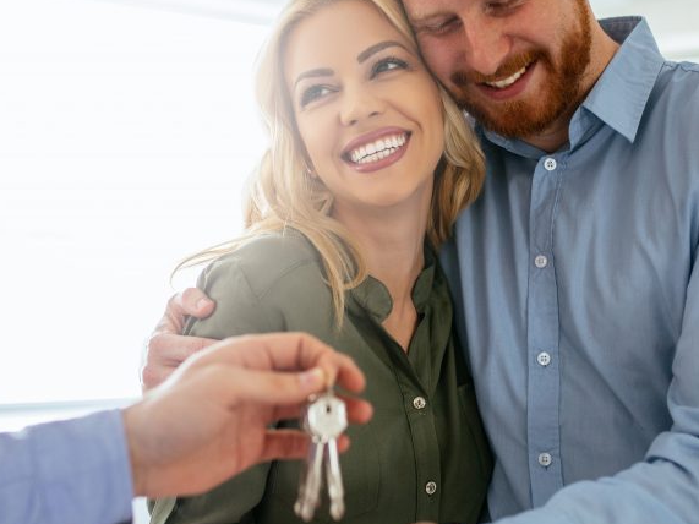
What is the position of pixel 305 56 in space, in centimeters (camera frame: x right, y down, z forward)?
(-8, -36, 167)

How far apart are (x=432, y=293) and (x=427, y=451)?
287mm

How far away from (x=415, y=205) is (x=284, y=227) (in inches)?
9.2

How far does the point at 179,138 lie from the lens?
4.81 meters

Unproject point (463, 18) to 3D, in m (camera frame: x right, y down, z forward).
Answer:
(0.18, -0.38, 1.50)

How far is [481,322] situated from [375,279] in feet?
0.63

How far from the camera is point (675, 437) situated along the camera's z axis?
3.96 feet

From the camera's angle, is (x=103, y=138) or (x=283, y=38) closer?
(x=283, y=38)

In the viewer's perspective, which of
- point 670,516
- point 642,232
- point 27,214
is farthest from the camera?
point 27,214

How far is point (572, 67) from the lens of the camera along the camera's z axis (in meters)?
1.51

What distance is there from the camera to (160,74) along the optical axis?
472 cm

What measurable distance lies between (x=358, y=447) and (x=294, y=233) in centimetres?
40

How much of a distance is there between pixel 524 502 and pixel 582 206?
0.47 metres

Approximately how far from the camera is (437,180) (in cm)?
174

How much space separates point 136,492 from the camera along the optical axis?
3.35 ft

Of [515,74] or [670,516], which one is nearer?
[670,516]

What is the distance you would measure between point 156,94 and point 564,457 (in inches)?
144

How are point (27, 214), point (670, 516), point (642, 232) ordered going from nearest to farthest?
point (670, 516) → point (642, 232) → point (27, 214)

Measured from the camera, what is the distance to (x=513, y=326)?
5.03 feet

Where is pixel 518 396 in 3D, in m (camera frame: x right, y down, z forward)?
(0.26, 0.21, 1.50)

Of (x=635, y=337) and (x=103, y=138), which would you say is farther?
(x=103, y=138)

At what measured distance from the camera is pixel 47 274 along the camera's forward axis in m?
4.47

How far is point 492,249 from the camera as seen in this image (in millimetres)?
1610
